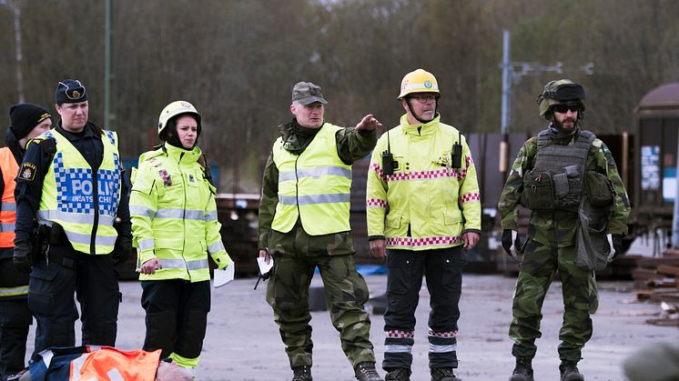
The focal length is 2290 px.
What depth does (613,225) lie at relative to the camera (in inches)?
635

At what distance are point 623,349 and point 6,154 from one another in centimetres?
780

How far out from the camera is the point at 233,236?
4159 cm

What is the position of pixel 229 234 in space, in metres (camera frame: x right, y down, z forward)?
(-1.98, 0.79, 41.36)

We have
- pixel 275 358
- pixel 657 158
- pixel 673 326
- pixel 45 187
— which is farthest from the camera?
pixel 657 158

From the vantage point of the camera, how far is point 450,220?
15863mm

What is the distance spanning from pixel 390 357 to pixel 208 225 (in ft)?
5.20

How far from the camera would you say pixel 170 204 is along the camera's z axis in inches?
591

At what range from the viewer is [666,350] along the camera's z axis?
524 cm

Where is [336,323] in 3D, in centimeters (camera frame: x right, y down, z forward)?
(-2, 89, 1543)

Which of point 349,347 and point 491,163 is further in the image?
point 491,163

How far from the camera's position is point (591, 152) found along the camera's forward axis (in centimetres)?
1617

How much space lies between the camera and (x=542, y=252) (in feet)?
53.1

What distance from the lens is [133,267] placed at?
131 feet

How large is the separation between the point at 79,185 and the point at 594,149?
3.76m

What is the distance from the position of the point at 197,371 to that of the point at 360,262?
1074 inches

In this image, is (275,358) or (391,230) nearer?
(391,230)

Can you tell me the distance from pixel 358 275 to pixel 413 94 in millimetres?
1347

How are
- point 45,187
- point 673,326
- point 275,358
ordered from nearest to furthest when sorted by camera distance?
point 45,187, point 275,358, point 673,326

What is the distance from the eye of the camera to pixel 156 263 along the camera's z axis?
14.6 meters

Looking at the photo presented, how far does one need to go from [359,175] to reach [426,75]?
30.2 m

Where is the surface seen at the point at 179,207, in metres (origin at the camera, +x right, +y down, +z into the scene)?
(-1.05, 0.11, 15.06)

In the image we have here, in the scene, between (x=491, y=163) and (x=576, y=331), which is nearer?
(x=576, y=331)
